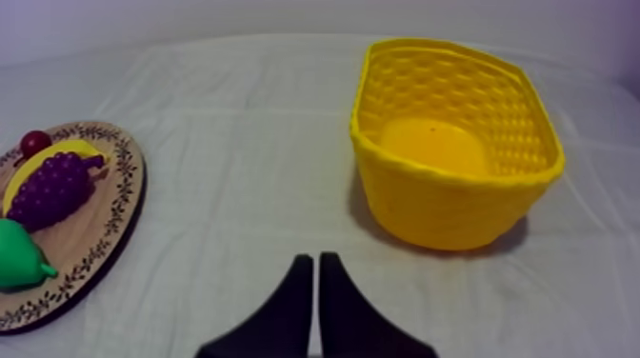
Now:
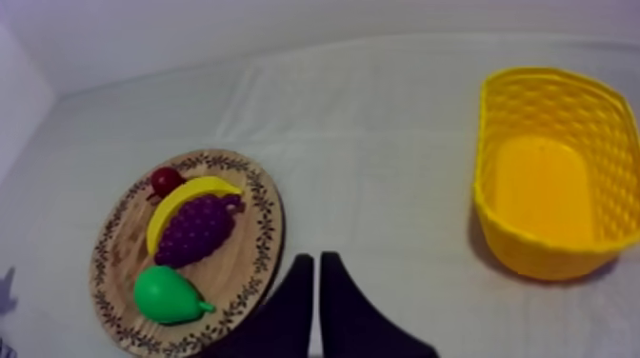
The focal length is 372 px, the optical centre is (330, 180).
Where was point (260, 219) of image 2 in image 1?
[120, 183]
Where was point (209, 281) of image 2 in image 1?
[57, 246]
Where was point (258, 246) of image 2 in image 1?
[113, 208]
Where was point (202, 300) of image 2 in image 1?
[45, 263]
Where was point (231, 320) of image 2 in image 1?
[72, 285]
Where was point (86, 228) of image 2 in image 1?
out of view
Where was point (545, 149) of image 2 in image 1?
[436, 130]
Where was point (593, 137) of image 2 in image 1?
[490, 116]
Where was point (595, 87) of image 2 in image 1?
[490, 61]
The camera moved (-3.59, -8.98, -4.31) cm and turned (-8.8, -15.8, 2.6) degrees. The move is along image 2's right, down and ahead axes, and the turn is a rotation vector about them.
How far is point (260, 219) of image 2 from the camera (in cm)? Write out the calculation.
In image 1: (120, 183)
Lens distortion: too large to triangulate
Estimated depth ≈ 42.2 cm
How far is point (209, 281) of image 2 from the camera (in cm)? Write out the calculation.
In image 1: (57, 246)
Lens distortion: too large to triangulate
Estimated depth ≈ 39.4 cm
